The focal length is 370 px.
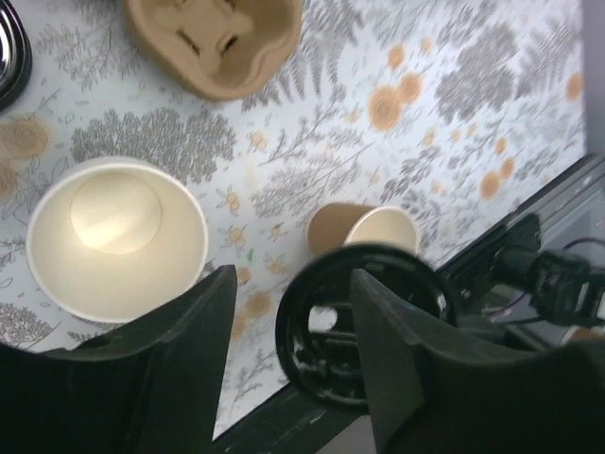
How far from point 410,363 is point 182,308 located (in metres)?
0.06

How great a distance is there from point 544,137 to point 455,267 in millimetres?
245

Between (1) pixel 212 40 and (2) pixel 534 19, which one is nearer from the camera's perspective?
(1) pixel 212 40

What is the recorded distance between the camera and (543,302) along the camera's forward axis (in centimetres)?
46.8

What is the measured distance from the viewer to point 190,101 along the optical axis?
31.4 centimetres

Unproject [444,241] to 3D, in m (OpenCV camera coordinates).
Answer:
(0.205, 0.015, 0.506)

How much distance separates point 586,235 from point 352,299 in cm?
75.6

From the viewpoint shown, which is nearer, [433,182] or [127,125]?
[127,125]

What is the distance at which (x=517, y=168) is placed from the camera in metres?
0.54

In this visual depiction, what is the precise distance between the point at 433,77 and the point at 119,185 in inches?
14.18

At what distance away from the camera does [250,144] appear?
0.35 meters

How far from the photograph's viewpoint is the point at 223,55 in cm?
28.5

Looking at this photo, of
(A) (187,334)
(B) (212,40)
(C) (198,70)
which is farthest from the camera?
(B) (212,40)

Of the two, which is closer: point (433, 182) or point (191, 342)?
point (191, 342)

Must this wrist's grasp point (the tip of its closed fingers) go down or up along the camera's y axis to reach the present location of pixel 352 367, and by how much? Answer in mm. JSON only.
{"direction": "down", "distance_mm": 50}

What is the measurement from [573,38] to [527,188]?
219 mm

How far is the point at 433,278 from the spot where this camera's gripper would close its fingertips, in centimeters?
7.1

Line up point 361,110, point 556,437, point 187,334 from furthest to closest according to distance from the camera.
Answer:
point 361,110, point 187,334, point 556,437

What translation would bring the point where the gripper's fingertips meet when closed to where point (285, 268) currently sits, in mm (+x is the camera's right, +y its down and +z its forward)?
(-8, 22, 248)

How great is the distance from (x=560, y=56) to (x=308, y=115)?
1.372 feet

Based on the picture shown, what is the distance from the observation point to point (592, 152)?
627 millimetres

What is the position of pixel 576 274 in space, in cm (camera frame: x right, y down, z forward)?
(34.0, 5.4, 44.3)

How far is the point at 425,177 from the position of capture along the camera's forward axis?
459mm

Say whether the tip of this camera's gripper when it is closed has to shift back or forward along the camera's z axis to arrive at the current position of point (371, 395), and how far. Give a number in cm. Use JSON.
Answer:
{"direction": "back", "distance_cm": 4.6}

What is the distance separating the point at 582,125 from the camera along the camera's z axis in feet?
1.94

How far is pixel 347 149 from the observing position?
0.40 meters

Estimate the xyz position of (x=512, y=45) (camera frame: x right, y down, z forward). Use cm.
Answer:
(28.2, -23.9, 47.4)
